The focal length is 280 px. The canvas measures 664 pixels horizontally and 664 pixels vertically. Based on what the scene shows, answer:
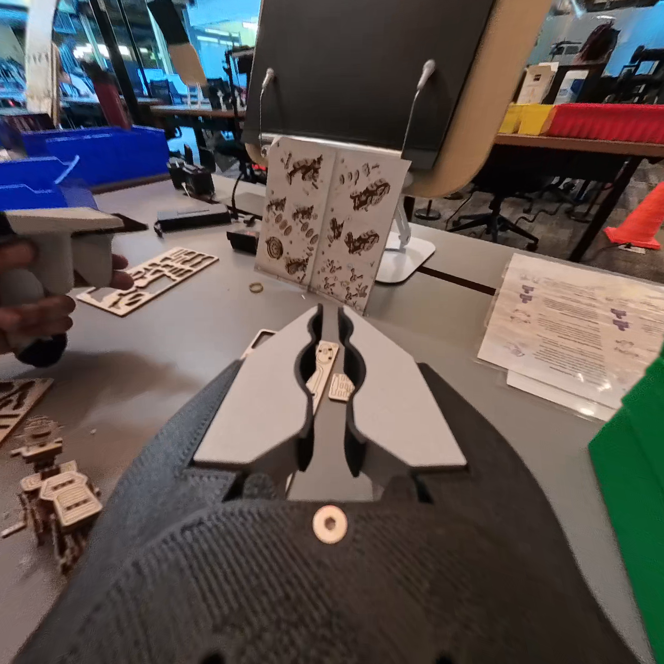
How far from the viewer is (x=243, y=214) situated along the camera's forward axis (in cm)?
60.5

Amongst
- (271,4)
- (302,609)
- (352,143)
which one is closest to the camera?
(302,609)

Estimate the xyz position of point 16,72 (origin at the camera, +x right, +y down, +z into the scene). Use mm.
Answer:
(-4225, -3470, 3730)

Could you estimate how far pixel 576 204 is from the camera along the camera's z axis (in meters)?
2.764

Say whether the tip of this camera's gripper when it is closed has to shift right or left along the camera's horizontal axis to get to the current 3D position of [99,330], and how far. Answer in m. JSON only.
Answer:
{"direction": "left", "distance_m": 0.260}

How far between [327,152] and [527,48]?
0.605ft

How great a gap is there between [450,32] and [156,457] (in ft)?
1.234

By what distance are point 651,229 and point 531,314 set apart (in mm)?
2861

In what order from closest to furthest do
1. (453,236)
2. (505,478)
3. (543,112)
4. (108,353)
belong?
(505,478), (108,353), (453,236), (543,112)

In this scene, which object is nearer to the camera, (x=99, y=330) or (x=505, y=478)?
(x=505, y=478)

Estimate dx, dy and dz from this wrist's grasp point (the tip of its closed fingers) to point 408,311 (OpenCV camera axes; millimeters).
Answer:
(94, -11, 189)

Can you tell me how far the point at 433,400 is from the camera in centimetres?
8.0

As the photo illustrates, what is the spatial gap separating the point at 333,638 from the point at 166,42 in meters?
3.254

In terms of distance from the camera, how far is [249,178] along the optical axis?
8.581 feet

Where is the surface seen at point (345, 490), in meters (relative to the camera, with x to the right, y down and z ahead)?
(0.009, 0.107, 0.189)

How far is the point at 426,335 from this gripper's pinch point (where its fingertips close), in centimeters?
18.8

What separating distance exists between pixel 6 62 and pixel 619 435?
671.8 centimetres

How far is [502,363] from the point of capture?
276 mm

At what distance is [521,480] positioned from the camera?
6.1cm

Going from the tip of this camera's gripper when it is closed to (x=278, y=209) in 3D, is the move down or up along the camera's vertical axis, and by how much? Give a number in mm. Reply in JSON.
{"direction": "up", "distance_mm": 139}

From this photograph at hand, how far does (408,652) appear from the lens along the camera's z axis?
37 millimetres

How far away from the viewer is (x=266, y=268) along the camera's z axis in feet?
1.250

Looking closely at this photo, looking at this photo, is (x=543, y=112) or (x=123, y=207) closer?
(x=123, y=207)

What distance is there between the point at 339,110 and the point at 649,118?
1.435 metres

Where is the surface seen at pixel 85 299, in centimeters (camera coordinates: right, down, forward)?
(-31.0, -4.1, 35.1)

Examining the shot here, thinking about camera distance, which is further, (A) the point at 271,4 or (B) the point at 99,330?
(A) the point at 271,4

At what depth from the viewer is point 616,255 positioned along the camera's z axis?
2.046 metres
